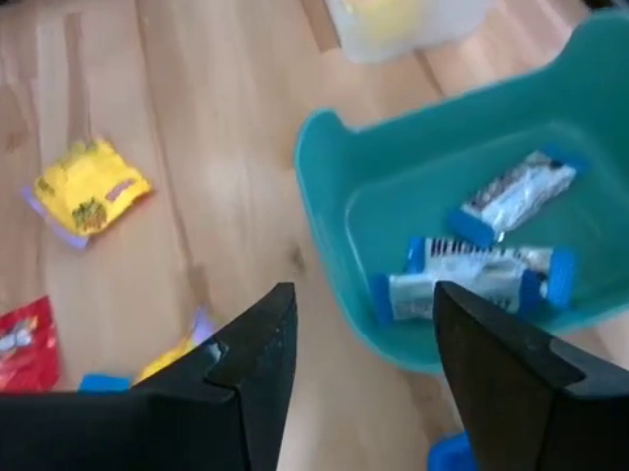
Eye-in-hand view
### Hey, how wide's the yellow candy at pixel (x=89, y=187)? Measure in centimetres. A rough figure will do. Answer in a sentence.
The true width of the yellow candy at pixel (x=89, y=187) is 6 cm.

